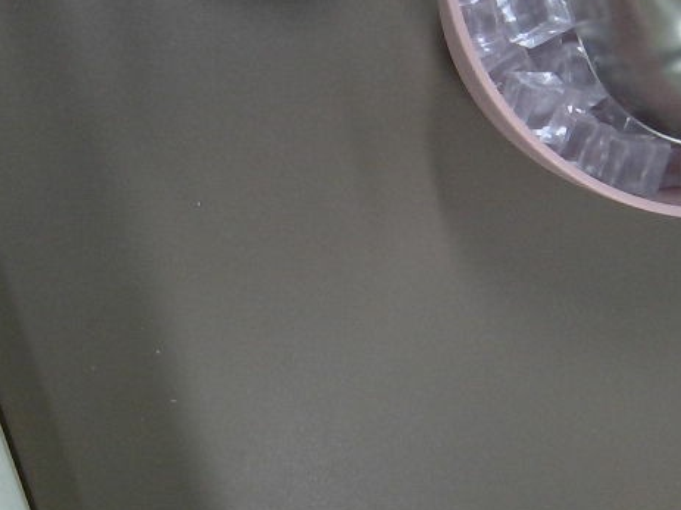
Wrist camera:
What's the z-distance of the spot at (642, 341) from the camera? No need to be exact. Depth: 35cm.
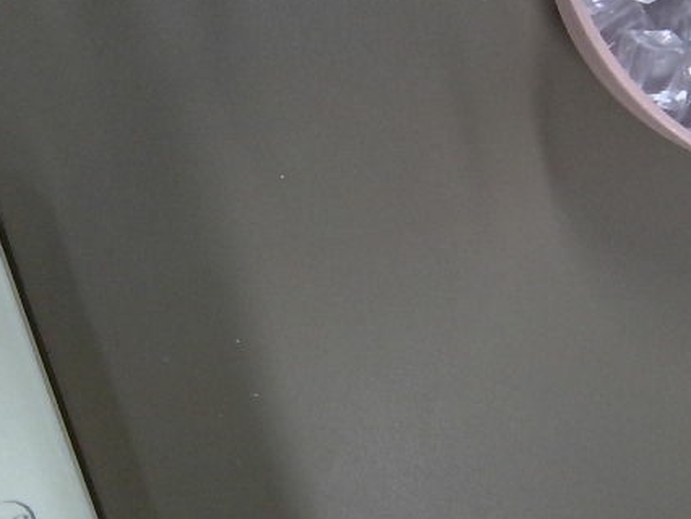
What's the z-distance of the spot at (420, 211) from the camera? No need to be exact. Depth: 33cm.
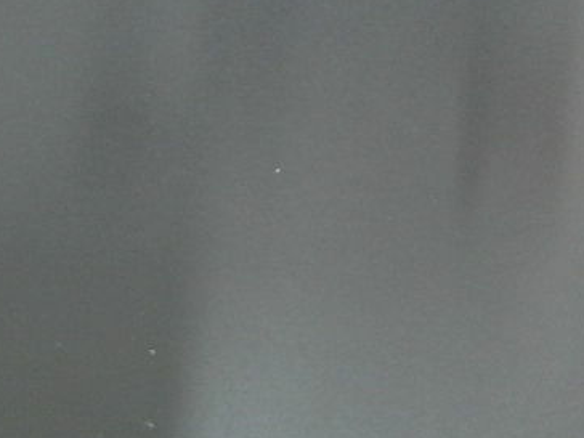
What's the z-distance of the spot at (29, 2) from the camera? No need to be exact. Depth: 24cm.
